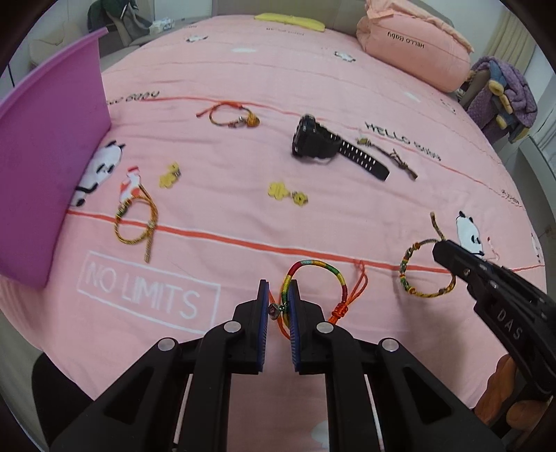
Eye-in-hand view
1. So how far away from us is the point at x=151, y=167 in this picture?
21.7 centimetres
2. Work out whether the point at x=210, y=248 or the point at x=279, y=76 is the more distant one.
the point at x=279, y=76
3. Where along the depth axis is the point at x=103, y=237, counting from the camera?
16.8 centimetres
